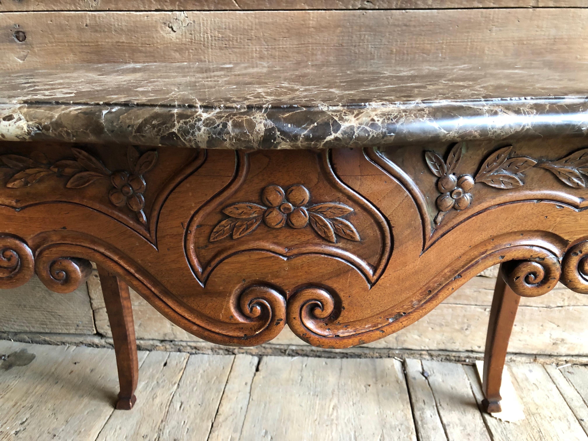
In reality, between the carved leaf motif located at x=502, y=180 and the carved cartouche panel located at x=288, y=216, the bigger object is the carved cartouche panel.
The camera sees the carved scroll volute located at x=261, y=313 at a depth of 91.4 cm.
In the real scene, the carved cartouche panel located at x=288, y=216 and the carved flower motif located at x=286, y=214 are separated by 0.4 cm, point to point.
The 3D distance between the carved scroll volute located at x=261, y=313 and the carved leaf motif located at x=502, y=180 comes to 41.5 cm.
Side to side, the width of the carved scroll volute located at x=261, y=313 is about 7.9 cm.
